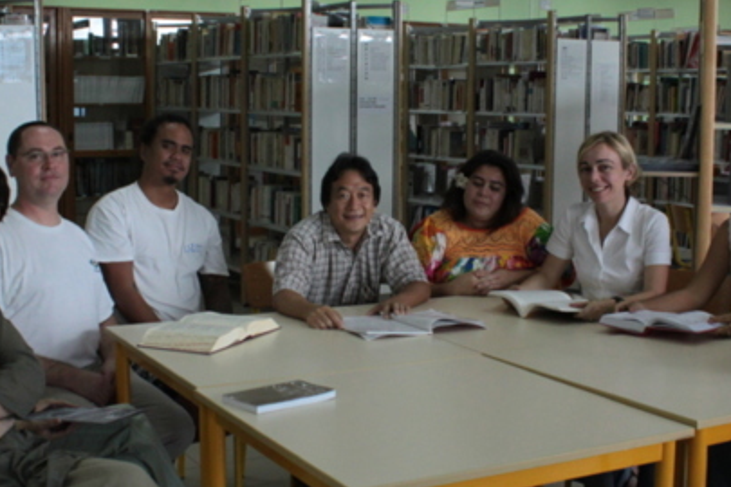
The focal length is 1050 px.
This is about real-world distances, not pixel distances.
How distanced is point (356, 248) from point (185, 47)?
6297mm

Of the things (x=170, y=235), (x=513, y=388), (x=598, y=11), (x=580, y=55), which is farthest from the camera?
(x=598, y=11)

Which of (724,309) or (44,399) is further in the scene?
(724,309)

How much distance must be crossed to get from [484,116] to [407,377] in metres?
5.66

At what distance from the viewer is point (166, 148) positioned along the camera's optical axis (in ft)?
12.7

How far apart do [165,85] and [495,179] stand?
6.53m

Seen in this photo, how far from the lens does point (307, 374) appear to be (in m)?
2.66

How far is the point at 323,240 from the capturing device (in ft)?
12.1

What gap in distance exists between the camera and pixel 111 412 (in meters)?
2.61

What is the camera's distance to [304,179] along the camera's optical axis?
7127 millimetres

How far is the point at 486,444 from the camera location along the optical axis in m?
2.10

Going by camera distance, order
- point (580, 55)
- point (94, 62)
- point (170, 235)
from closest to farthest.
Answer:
point (170, 235) < point (580, 55) < point (94, 62)

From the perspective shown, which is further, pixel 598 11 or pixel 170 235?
pixel 598 11

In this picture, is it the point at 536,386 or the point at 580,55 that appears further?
the point at 580,55

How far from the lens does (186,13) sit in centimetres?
1053

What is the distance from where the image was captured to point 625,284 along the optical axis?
3.76m

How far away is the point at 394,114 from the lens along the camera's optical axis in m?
7.42

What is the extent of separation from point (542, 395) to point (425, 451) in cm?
52

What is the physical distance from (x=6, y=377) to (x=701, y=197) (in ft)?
11.0

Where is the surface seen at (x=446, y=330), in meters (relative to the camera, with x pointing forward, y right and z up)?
(3.22, 0.25, -0.27)

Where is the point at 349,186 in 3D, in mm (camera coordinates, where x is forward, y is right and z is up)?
(3593, -55, 195)

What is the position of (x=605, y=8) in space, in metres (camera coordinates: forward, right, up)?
(14.09, 3.26, 3.20)

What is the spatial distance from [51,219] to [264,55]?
14.7ft
